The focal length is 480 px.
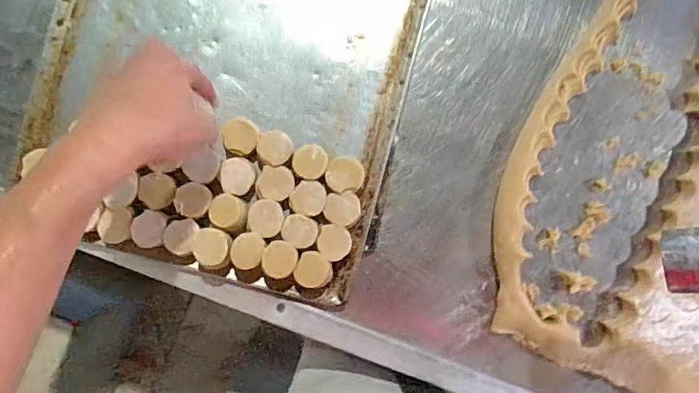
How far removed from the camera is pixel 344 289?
46.9 centimetres

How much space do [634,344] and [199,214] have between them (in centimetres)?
43.8

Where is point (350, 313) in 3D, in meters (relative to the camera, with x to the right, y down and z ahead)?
(0.001, 0.117, 0.477)

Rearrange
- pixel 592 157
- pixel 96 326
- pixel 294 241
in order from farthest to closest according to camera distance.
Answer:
pixel 96 326 → pixel 592 157 → pixel 294 241

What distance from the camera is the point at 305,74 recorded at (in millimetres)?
466

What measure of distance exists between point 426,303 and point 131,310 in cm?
110.6

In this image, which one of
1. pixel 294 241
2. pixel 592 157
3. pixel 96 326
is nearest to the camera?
pixel 294 241

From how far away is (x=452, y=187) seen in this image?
484mm

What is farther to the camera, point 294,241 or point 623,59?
point 623,59

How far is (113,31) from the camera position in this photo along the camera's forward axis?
0.448 meters

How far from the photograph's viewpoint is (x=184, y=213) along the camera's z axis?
0.434 meters

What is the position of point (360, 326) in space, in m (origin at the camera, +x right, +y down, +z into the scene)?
(0.011, 0.130, 0.478)

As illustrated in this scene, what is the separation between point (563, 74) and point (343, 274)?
295 millimetres

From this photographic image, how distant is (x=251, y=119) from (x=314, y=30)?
106 mm

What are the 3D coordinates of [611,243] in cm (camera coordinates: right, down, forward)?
(27.1, 4.9, 49.6)

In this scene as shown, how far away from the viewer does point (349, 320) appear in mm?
477

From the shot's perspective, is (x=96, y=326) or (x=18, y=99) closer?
(x=18, y=99)

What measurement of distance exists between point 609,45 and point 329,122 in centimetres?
29.7

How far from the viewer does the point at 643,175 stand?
1.612 feet

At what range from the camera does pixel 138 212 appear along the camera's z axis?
1.435ft

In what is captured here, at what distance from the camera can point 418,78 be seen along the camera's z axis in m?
0.484

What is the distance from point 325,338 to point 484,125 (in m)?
0.268

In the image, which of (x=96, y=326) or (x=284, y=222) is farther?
(x=96, y=326)
